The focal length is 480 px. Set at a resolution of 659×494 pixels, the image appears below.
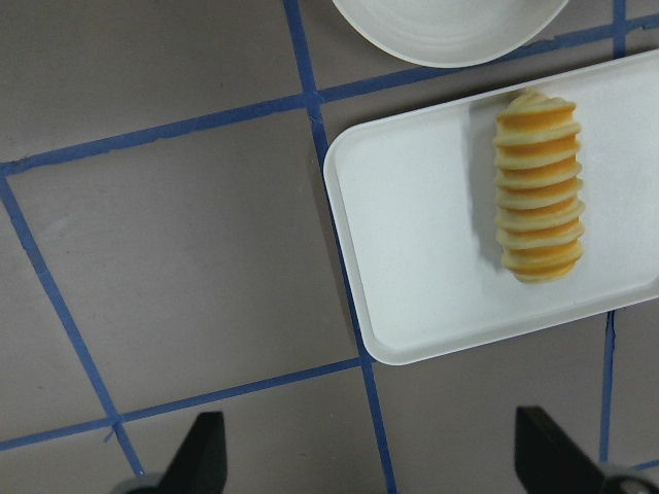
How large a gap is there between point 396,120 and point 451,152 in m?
0.05

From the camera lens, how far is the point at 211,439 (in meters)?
0.13

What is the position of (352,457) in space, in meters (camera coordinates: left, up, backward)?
(-0.022, -0.217, -0.493)

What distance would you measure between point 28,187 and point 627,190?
484mm

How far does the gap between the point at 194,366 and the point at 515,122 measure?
1.101 feet

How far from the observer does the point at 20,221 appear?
36.6cm

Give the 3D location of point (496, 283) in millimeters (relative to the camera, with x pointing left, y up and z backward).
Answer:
(-149, -33, -431)

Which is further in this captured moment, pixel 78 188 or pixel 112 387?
pixel 112 387

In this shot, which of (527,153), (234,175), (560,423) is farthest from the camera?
(560,423)

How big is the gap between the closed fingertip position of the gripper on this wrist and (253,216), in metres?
0.25

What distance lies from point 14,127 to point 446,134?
12.52 inches

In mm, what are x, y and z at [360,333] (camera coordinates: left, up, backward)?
(-27, -80, -439)

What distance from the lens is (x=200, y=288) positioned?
0.40 metres

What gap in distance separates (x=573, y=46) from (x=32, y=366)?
514 millimetres

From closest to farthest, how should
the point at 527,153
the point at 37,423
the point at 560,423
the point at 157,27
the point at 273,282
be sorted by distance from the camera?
the point at 157,27 → the point at 527,153 → the point at 273,282 → the point at 37,423 → the point at 560,423

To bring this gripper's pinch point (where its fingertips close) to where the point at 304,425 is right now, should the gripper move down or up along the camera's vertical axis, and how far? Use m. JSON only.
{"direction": "down", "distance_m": 0.118}

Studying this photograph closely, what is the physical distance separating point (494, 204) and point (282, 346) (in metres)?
0.22

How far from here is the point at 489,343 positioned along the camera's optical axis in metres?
0.45

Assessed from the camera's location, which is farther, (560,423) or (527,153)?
(560,423)

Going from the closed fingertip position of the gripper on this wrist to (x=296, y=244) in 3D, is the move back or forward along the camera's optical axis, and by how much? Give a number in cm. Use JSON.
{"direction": "forward", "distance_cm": 23.8}

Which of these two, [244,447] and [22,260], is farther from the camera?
[244,447]

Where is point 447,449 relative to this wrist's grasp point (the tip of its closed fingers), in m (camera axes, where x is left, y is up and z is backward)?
(-0.110, -0.155, -0.343)

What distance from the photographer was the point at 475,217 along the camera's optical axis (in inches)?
15.92

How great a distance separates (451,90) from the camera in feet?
1.19

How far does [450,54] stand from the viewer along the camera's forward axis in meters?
0.34

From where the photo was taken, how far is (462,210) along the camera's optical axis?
0.40 meters

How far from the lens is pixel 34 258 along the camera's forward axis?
1.242ft
